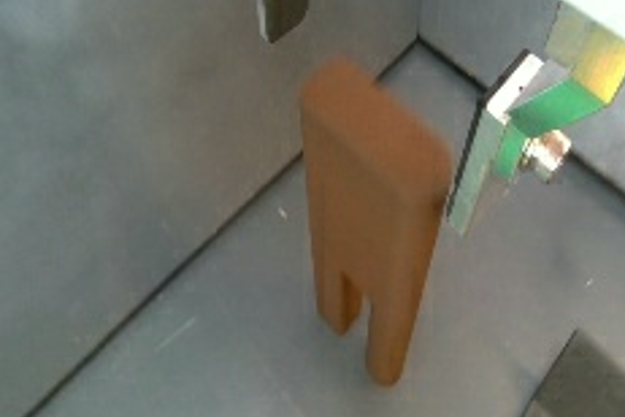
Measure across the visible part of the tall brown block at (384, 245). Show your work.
Real size ≈ 14.5 cm
Opposite edges: (371, 82), (395, 379)
Apparent size = √((395 - 371)² + (379 - 82)²) = 298 px
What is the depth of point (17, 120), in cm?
24.1
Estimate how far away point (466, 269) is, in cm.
29.8
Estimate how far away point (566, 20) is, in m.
0.090
